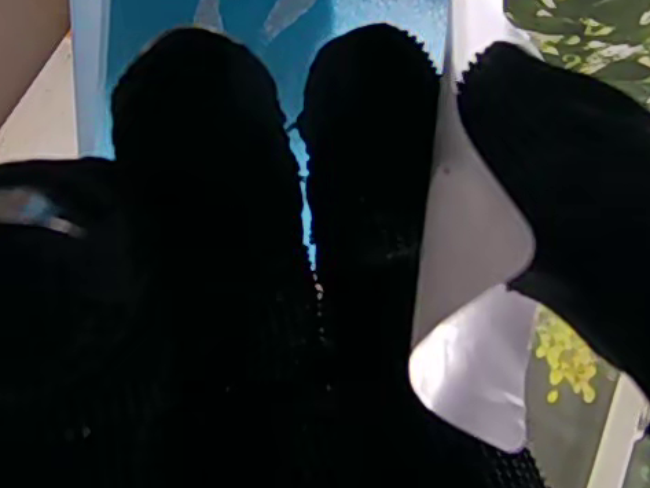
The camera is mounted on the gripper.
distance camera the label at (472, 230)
about 8.7 centimeters
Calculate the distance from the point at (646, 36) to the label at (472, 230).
about 53.5 centimeters
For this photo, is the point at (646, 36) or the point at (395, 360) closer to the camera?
the point at (395, 360)
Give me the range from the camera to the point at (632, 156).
about 7.7 centimeters
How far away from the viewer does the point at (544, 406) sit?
about 46.4 centimeters
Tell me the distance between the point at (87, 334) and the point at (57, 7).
about 50.1 centimeters
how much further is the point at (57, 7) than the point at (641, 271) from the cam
about 43.4 centimeters
